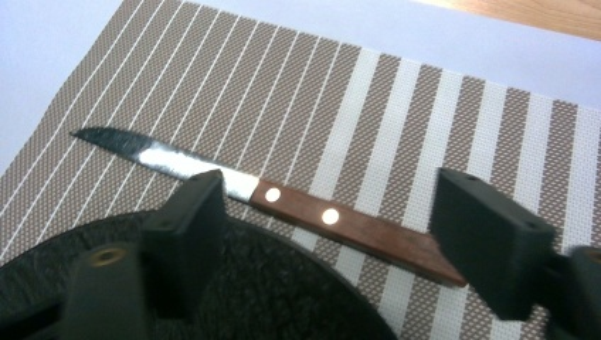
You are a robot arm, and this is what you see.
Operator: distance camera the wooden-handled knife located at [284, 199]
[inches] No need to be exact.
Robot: 5 inches
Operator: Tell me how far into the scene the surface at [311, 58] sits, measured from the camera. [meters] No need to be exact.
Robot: 0.17 meters
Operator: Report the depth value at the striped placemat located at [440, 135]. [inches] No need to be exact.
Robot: 6 inches
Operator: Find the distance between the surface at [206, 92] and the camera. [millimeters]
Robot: 167 millimeters
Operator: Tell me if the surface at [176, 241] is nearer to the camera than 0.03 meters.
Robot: no
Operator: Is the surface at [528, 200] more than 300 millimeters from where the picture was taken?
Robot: no
